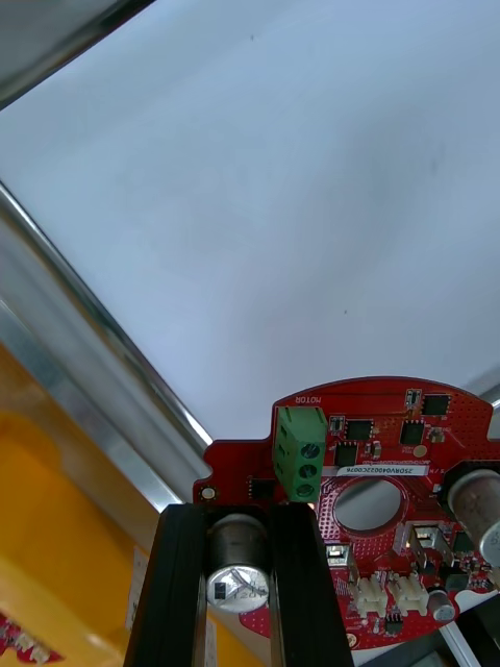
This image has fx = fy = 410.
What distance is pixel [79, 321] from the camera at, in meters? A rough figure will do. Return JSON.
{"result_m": 0.16}
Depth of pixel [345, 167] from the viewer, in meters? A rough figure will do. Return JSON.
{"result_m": 0.16}
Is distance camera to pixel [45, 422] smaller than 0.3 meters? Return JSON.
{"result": true}
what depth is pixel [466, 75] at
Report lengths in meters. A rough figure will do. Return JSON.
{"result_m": 0.15}
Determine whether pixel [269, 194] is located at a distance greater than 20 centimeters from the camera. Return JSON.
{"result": false}
